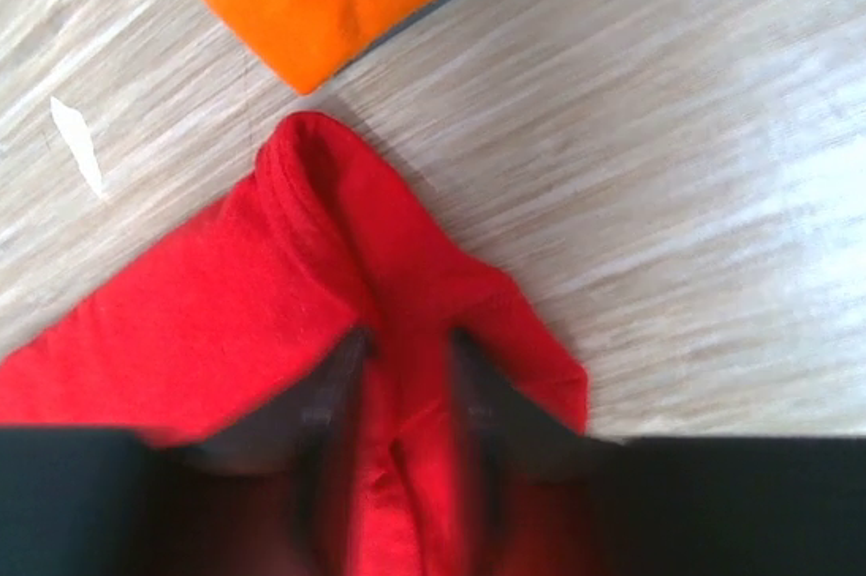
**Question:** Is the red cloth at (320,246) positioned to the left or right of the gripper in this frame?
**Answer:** left

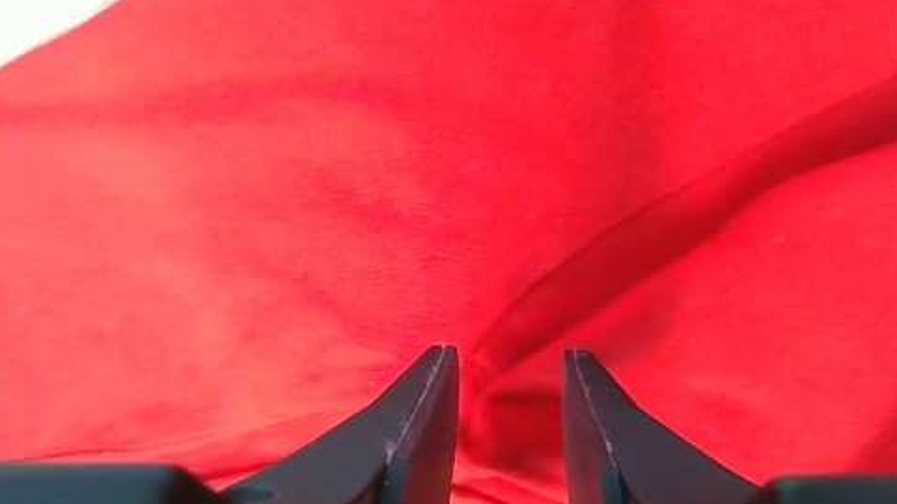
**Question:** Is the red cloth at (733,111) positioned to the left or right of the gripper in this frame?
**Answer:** right

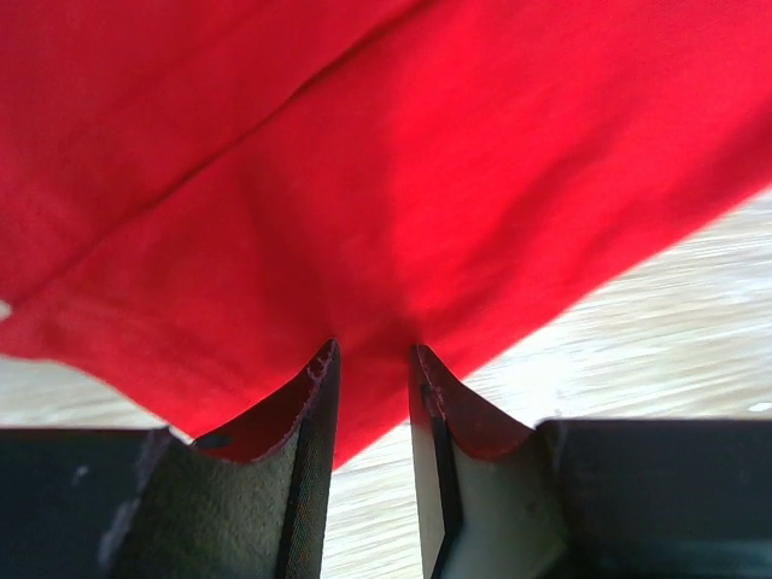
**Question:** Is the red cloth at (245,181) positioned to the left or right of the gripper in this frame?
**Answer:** left

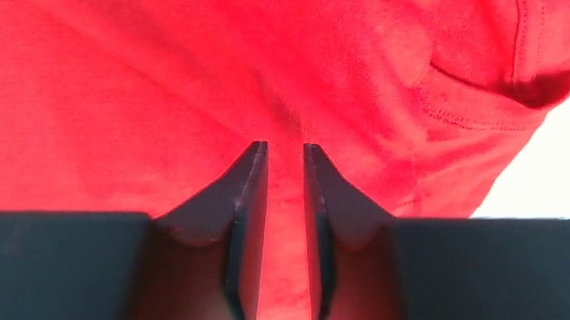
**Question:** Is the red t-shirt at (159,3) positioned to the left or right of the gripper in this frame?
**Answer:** left

